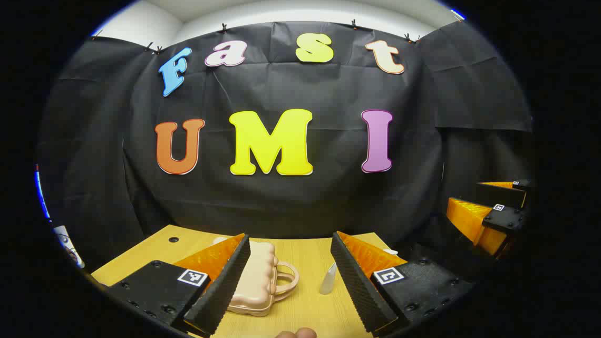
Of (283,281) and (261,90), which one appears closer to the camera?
(283,281)

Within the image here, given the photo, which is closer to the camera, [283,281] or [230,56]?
[283,281]

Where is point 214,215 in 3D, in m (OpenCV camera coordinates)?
(-0.379, 0.242, 0.650)

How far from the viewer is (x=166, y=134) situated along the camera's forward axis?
2.003ft

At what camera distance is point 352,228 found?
696 millimetres

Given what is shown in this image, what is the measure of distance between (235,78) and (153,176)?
27.40 inches

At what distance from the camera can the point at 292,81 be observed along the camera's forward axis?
62.3cm

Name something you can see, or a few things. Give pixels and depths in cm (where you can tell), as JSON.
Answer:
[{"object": "wooden table", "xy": [310, 309]}, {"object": "closed pale-pink ribbed plastic suitcase", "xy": [259, 283], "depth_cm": 23.9}]

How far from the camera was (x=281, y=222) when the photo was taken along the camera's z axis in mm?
671

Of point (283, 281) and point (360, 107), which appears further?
point (360, 107)

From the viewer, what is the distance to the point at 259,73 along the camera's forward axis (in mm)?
615

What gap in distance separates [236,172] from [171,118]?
486mm

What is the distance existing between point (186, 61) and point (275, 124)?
723mm

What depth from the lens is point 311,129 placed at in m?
0.636

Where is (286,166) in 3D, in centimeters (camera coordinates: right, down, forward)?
(-5.6, -1.1, 64.1)

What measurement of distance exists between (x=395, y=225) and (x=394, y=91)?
728 millimetres

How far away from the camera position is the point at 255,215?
660mm

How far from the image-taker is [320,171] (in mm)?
654
